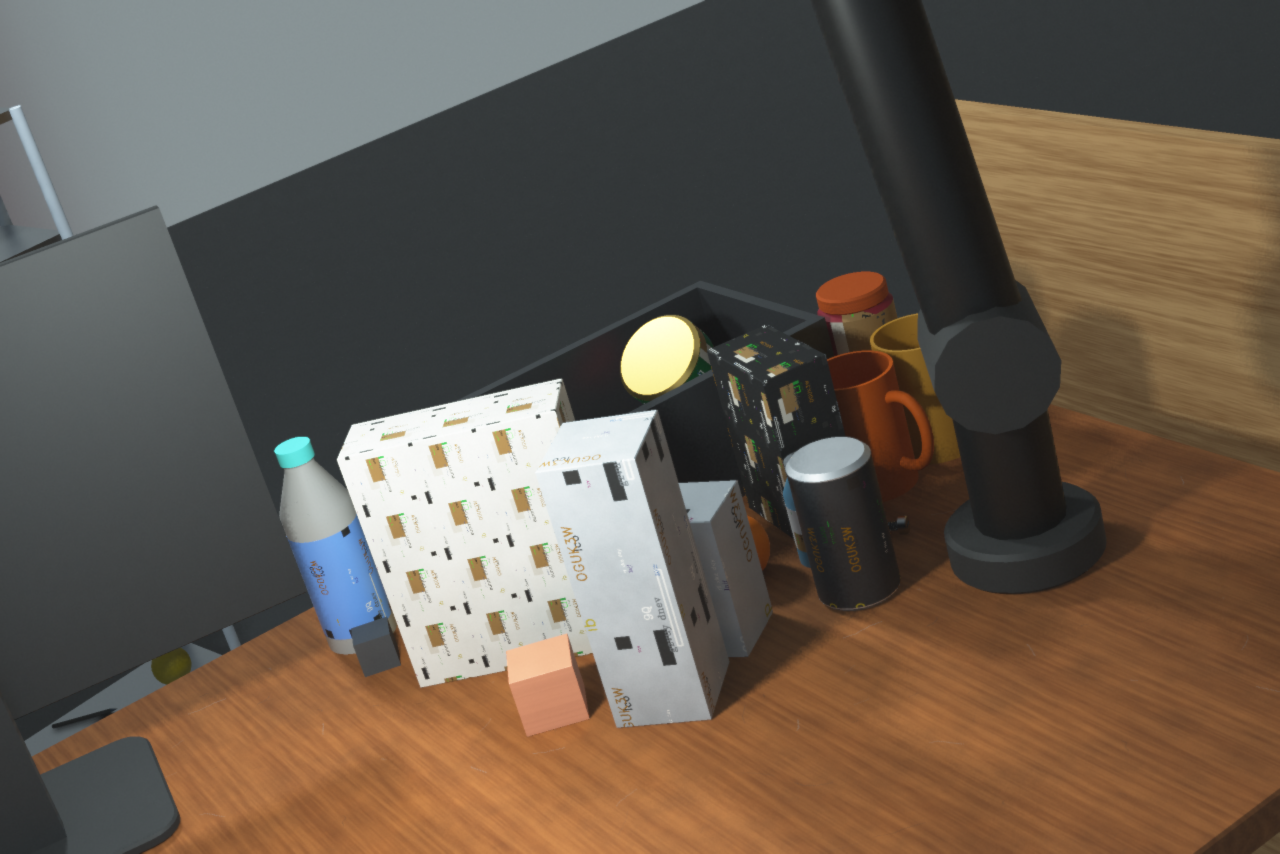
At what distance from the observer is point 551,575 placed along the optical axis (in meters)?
1.500

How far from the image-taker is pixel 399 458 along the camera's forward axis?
146.2 cm

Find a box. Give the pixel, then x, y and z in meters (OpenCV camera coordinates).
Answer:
[634,568], at (-0.004, 0.100, 1.354)

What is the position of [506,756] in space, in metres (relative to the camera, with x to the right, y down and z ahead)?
(-0.099, 0.245, 1.429)

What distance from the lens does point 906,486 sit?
163.2 cm

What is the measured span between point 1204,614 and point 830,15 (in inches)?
19.50

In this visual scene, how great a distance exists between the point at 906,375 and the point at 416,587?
454mm

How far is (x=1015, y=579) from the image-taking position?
4.710 ft

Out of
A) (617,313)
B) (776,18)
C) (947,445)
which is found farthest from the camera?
(776,18)

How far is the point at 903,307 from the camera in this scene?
3941mm

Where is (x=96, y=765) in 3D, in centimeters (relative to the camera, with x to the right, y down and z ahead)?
(-44.0, 27.4, 155.6)

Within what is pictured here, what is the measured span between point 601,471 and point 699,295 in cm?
56.6

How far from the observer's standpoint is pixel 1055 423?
5.495 feet

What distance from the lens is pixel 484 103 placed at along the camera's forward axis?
640.3cm

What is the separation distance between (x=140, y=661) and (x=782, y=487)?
52.9 centimetres

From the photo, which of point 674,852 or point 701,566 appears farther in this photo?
point 701,566

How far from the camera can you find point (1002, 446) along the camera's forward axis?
1415mm

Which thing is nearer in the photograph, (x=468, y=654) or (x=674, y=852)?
(x=674, y=852)
